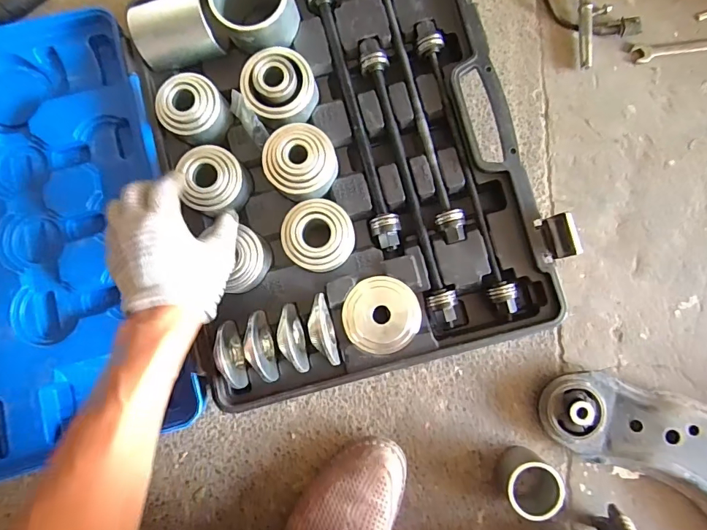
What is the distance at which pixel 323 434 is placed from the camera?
19.85 inches

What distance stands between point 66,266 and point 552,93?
62.3 centimetres

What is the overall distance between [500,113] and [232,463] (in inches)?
19.96

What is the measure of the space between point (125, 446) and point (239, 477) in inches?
8.39

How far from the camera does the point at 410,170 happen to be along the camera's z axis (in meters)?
0.489

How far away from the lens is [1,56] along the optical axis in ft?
1.848

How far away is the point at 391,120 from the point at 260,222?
0.194 metres

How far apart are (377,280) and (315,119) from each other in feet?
0.667

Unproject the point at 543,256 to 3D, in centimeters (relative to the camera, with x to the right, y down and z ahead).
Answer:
(21.0, -0.9, 45.8)

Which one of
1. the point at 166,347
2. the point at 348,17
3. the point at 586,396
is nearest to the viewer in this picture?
the point at 166,347

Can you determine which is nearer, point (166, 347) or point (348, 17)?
point (166, 347)

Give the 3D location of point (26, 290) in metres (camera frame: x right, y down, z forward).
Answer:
(-0.375, 0.030, 0.526)

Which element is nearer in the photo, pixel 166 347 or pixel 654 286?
pixel 166 347

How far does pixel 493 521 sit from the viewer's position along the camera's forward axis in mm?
480

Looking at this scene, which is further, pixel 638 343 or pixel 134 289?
pixel 638 343

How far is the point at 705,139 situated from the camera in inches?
19.82

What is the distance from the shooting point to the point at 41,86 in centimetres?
57.8

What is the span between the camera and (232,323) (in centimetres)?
49.1

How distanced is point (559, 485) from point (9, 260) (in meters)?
0.660

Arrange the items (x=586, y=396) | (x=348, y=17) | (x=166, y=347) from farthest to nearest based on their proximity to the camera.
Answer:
(x=348, y=17)
(x=586, y=396)
(x=166, y=347)

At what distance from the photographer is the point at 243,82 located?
1.589 feet

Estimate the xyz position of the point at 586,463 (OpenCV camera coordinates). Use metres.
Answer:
(0.271, 0.231, 0.481)

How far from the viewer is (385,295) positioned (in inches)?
18.79
